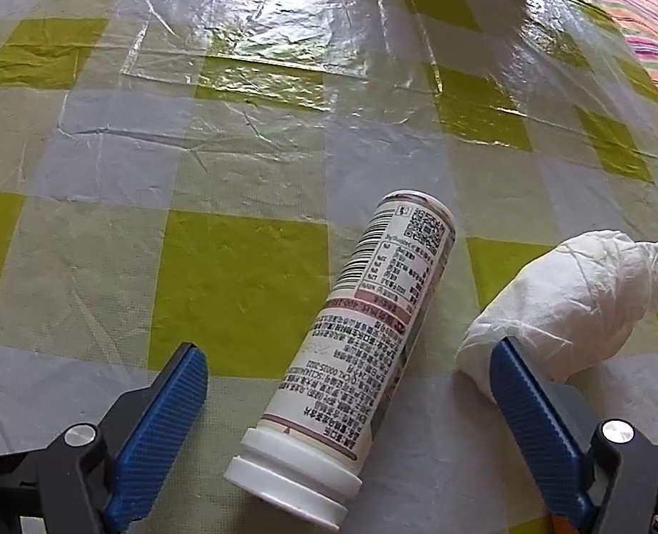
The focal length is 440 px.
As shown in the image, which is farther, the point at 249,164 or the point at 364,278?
the point at 249,164

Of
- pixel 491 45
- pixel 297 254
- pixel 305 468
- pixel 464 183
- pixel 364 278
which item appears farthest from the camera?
pixel 491 45

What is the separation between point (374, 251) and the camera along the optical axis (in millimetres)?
126

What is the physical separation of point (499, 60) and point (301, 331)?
0.217 meters

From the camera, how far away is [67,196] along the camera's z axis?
13.6 centimetres

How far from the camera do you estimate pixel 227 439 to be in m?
0.118

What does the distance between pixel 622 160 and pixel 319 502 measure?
266 mm

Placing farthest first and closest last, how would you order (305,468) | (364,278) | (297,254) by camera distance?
(297,254)
(364,278)
(305,468)

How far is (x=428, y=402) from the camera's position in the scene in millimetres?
136

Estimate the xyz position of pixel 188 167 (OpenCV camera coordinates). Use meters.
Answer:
(-0.052, -0.036, 0.154)

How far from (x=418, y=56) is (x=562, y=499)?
0.727 ft

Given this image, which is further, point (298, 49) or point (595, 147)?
point (595, 147)

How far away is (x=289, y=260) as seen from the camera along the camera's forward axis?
0.147m

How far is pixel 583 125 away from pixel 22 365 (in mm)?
309

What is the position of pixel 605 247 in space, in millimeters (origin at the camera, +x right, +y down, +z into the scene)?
(102, -5, 141)

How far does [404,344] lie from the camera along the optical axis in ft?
0.378

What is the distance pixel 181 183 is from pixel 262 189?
0.098 ft

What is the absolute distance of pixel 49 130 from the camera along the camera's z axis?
0.145m

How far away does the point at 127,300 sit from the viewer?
0.127 meters

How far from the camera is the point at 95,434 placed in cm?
7.5

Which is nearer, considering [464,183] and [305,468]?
[305,468]

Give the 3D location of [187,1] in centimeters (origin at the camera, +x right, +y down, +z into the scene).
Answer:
(-7.9, -14.2, 19.8)

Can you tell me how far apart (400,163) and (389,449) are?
0.370 ft
